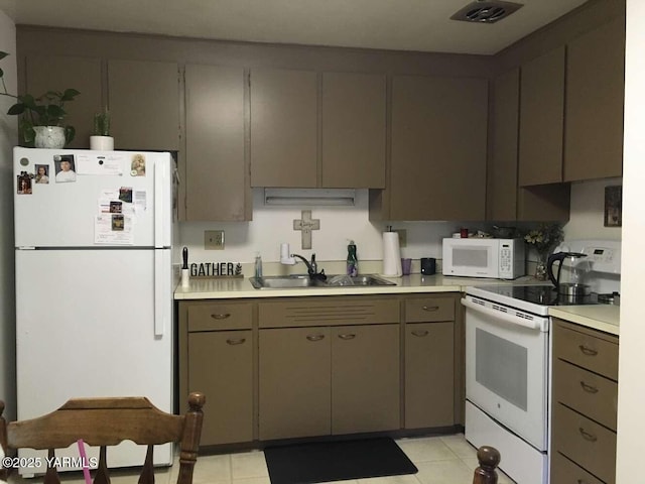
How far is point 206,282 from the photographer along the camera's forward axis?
3.10m

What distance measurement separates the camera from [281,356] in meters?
2.85

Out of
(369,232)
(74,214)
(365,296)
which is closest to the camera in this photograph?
(74,214)

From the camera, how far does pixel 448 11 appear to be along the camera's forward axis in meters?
2.65

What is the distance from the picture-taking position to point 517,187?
10.2 ft

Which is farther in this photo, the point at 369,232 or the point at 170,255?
the point at 369,232

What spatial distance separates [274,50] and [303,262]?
1.32 metres

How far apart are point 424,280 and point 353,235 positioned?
589 millimetres

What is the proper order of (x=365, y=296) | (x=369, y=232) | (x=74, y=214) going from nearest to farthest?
(x=74, y=214), (x=365, y=296), (x=369, y=232)

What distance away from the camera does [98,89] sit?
289 cm

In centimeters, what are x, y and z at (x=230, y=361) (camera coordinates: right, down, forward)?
(-49, 64, 280)

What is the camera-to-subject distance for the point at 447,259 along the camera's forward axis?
3.36 m

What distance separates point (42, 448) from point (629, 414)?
1728mm

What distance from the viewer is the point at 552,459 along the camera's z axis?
2.28 m

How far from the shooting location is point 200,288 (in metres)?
2.85

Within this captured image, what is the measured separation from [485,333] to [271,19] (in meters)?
2.00

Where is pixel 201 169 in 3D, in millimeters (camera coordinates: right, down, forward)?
(-697, -413, 3012)

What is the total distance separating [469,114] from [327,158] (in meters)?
0.95

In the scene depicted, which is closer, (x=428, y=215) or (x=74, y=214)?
(x=74, y=214)

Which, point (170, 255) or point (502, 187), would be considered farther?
point (502, 187)

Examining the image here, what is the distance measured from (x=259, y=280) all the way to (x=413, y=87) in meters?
1.53

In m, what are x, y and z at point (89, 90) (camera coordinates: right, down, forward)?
(-1.28, -0.83, 2.88)

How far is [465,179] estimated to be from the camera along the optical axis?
3318 mm
